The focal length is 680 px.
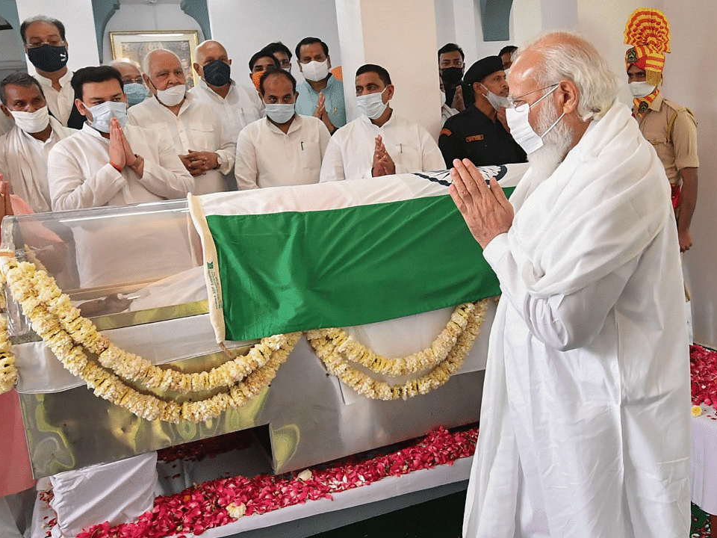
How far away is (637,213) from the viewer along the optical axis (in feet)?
5.92

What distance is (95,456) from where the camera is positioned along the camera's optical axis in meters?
2.56

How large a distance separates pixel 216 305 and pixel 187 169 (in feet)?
5.60

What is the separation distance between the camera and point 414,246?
2.99 m

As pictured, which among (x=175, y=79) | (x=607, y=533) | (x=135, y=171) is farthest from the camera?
(x=175, y=79)

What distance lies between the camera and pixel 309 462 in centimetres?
288

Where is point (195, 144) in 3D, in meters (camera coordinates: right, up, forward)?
(-1.01, 0.77, 4.29)

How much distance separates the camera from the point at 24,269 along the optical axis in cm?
242

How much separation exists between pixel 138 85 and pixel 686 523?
3.76m

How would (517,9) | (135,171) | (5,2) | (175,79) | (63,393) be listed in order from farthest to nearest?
(517,9)
(5,2)
(175,79)
(135,171)
(63,393)

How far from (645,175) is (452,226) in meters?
1.29

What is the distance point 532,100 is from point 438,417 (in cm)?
165

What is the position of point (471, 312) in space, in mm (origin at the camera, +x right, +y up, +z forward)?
(513, -198, 3087)

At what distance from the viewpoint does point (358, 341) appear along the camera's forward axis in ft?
9.48

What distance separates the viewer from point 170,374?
2.56 m

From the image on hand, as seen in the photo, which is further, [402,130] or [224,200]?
[402,130]

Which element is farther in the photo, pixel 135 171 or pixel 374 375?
pixel 135 171

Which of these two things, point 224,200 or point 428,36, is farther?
point 428,36

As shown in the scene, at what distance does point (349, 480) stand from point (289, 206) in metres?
1.18

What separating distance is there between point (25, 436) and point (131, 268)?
110 centimetres

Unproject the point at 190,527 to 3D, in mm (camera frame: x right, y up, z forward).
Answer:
(-645, -990, 2646)

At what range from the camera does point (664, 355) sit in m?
1.93

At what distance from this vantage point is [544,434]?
6.78 feet
